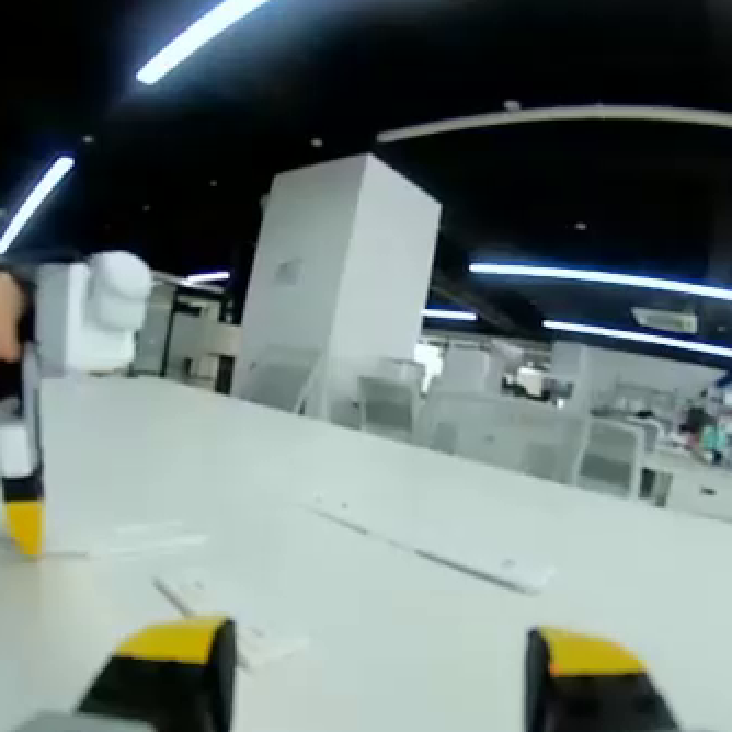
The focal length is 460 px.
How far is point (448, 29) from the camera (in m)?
1.703
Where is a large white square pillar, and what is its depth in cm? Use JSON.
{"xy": [345, 253], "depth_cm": 272.9}
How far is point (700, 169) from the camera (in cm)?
218.6
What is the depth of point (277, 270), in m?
3.060
